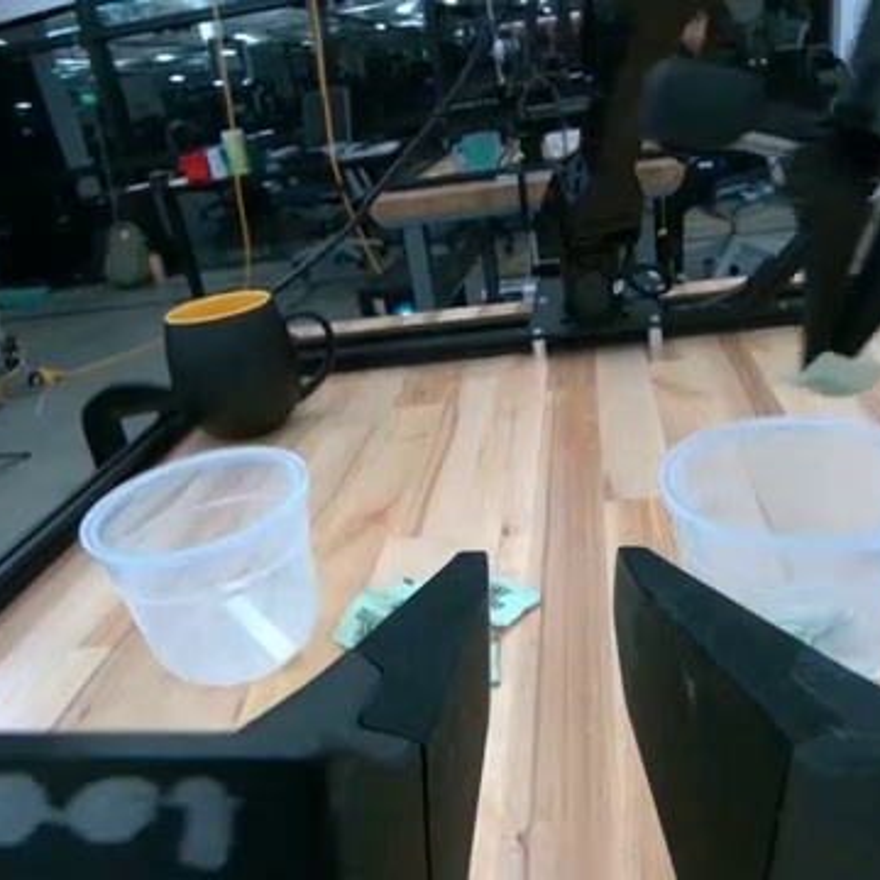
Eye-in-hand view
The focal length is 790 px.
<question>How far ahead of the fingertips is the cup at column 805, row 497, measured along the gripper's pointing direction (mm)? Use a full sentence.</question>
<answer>Looking down the gripper's axis, the fingertips are behind the cup at column 805, row 497 by 203mm.</answer>
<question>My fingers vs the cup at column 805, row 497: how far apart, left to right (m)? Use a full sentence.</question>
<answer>For the fingers to line up with the cup at column 805, row 497, the hand should shift 0.120m to the right.</answer>
